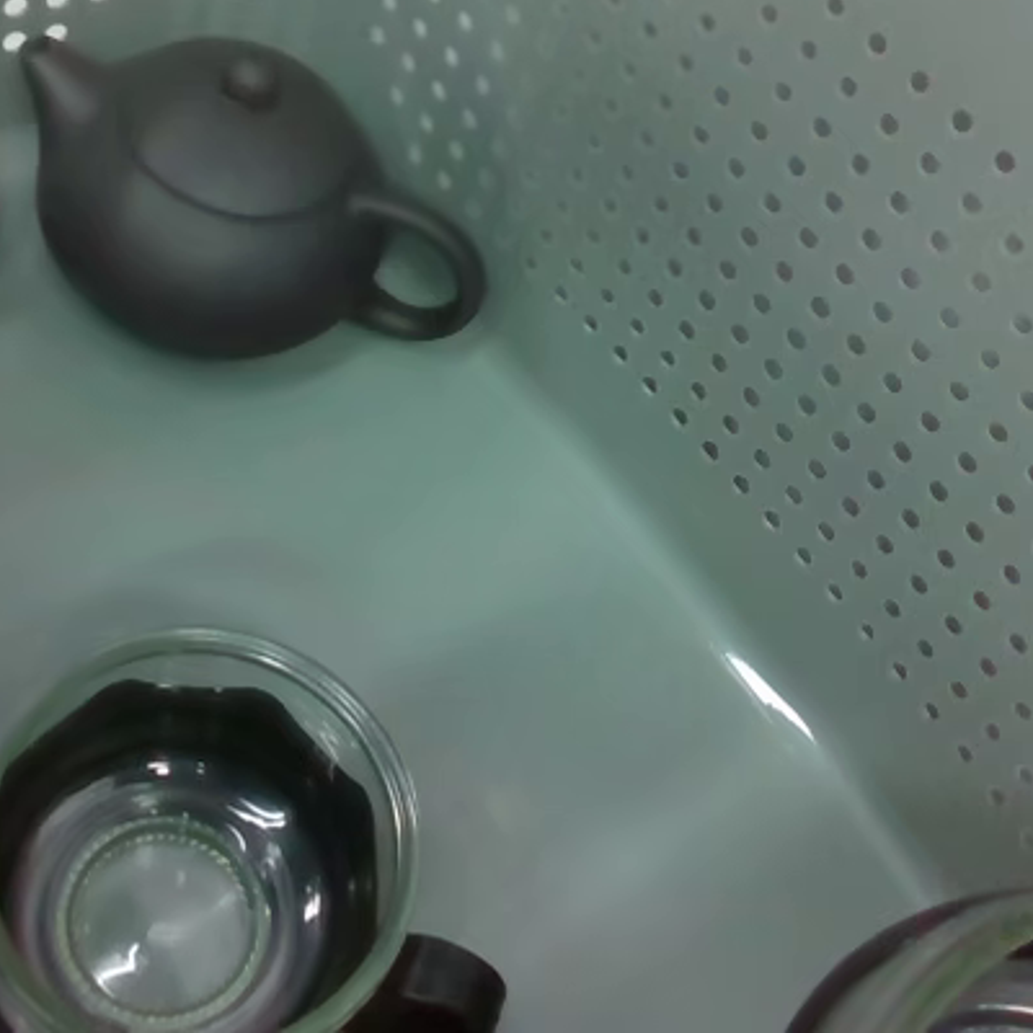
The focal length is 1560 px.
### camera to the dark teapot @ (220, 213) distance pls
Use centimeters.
Approximately 34.0 centimeters.

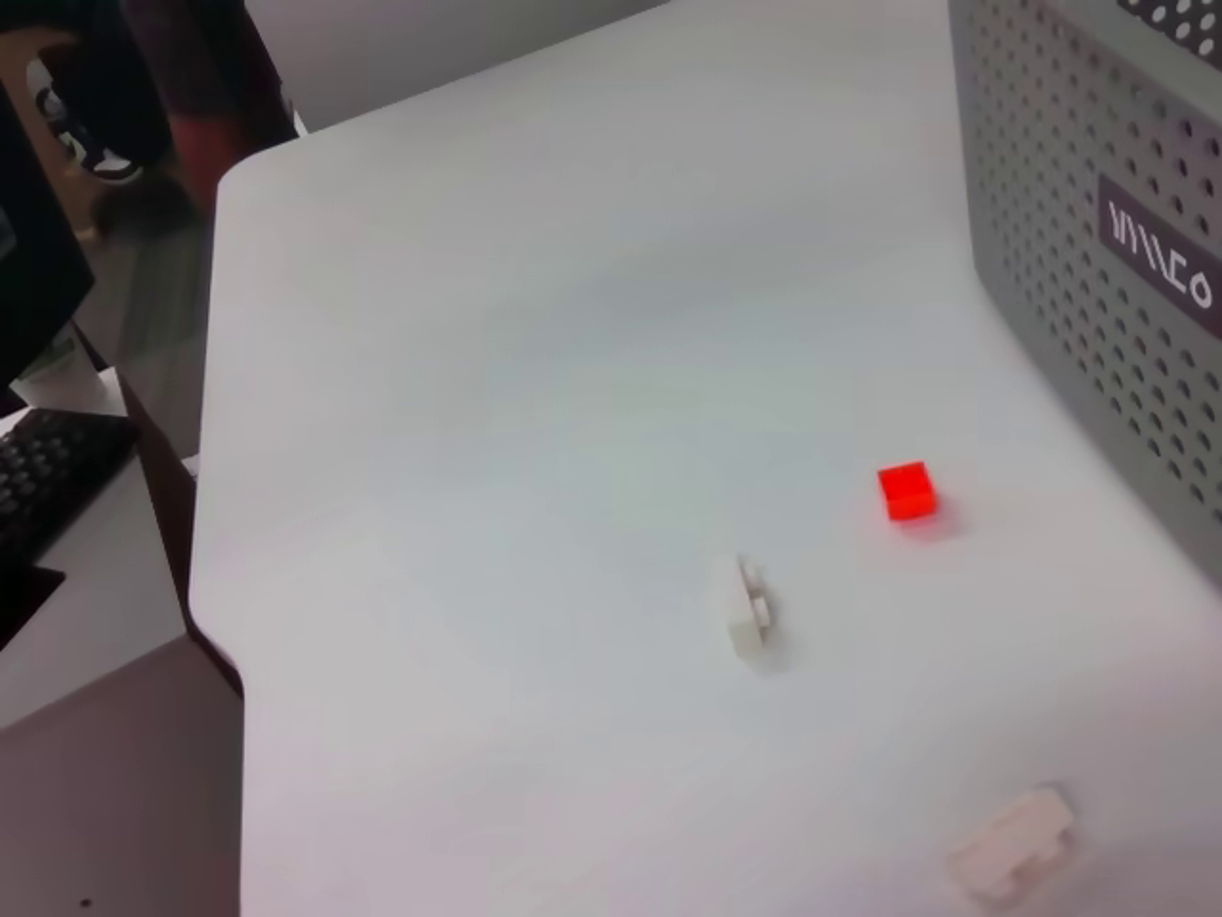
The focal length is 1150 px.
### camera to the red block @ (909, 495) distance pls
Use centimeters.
Approximately 38.2 centimeters.

